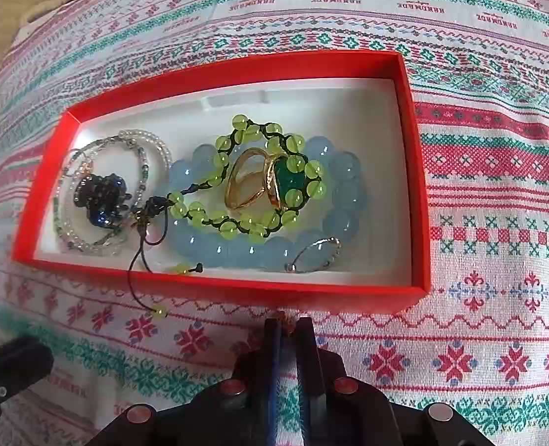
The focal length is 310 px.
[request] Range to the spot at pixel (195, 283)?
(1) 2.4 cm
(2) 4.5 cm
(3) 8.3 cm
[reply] (3)
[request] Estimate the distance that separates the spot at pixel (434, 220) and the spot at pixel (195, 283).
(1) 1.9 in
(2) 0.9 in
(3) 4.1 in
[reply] (3)
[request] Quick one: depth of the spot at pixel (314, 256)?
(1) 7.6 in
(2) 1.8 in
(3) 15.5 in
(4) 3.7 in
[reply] (4)
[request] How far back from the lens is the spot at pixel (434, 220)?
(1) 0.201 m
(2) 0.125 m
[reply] (2)
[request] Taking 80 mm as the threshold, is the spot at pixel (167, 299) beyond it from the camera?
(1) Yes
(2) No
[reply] (1)
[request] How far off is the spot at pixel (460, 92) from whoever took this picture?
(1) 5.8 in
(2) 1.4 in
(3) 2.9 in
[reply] (1)
